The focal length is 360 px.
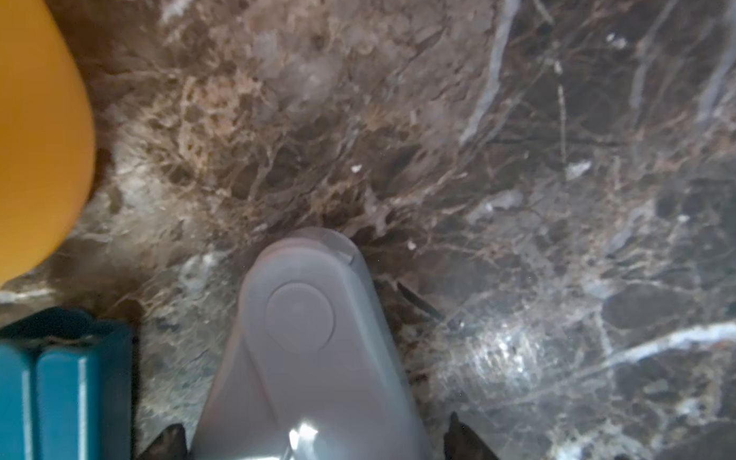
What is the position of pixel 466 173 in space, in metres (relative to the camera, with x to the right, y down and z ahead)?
(0.026, -0.014, 0.104)

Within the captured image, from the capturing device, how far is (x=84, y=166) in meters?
0.086

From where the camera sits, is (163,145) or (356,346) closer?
(356,346)

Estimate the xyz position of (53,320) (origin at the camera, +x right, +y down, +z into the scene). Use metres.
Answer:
(-0.100, 0.027, 0.099)

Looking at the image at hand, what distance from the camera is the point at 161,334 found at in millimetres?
109

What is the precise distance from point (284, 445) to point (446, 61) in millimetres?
101

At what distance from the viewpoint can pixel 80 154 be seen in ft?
0.275

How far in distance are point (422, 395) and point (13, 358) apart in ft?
0.383

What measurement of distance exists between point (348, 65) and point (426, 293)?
0.064 metres

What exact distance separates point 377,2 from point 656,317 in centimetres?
11.0

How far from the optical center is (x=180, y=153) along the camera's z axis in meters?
0.101

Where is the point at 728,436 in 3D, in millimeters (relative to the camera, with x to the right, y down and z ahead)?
(98, 53, 115)

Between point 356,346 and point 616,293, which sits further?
point 616,293

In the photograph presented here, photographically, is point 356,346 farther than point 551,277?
No

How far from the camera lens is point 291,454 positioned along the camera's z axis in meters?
0.088

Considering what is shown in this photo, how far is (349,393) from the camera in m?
0.080

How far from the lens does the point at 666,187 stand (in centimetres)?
10.6

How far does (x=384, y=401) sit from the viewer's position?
8.0cm

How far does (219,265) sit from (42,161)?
0.167 ft

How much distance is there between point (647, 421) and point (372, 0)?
0.134 m

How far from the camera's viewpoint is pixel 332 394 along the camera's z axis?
8.0cm
